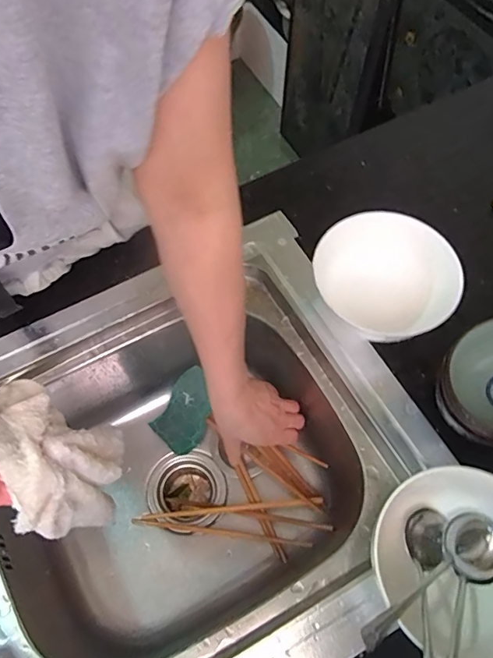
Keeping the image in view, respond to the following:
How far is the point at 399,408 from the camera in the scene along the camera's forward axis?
1.627ft

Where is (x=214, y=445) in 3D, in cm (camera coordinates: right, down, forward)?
(-4.5, 16.3, 63.9)

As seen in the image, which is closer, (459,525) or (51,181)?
(51,181)

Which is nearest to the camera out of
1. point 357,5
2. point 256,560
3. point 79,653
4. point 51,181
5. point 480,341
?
point 51,181

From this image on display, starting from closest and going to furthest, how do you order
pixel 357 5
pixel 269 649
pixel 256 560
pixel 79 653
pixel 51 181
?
pixel 51 181
pixel 269 649
pixel 79 653
pixel 256 560
pixel 357 5

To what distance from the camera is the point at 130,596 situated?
1.787 ft

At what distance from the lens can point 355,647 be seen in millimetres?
394

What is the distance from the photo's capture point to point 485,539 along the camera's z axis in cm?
40.7

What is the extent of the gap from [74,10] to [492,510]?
47.1cm

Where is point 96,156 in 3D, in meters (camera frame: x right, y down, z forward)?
(-0.091, -0.104, 0.285)

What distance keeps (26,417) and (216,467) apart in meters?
0.308

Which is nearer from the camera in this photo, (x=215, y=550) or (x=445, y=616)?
(x=445, y=616)

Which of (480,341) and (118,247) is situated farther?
(118,247)

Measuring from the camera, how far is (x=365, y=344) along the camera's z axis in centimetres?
52.7

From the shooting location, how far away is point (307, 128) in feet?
4.853

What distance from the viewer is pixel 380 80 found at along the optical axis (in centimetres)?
119.3

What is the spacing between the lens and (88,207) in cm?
32.5

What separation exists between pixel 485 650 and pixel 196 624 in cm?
31.6

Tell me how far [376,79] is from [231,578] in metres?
1.155

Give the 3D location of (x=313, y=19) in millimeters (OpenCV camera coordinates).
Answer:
(166, -774, 1234)

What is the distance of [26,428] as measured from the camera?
15.28 inches

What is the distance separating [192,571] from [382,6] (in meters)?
1.135

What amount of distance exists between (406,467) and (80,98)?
0.421 metres
